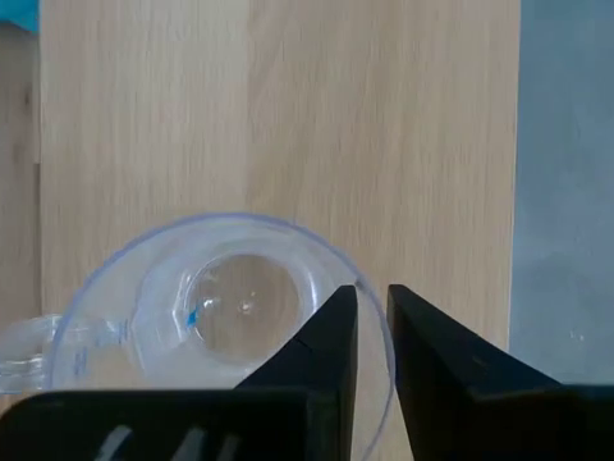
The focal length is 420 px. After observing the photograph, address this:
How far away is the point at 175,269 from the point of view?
17.0 centimetres

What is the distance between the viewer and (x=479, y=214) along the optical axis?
0.606ft

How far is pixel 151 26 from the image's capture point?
0.533 ft

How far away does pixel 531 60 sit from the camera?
107.8cm

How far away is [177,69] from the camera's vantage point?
164 millimetres

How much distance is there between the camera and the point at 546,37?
107.4cm

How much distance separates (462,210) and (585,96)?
1.20 metres

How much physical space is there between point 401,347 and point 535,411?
0.157 feet

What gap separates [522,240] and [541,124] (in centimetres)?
32.1

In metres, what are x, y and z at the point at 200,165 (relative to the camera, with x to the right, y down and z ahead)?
(-0.042, -0.026, 0.168)

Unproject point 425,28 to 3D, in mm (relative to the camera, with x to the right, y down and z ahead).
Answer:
(51, -87, 175)

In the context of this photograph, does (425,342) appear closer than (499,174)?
Yes

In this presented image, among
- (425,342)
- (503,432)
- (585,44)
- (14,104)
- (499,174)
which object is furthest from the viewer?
(585,44)

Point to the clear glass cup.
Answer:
[214,319]

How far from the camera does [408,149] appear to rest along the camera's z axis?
17.9cm

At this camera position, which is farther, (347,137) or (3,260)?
(3,260)

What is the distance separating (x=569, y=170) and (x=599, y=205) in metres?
0.14

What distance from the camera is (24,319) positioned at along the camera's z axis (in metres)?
0.30
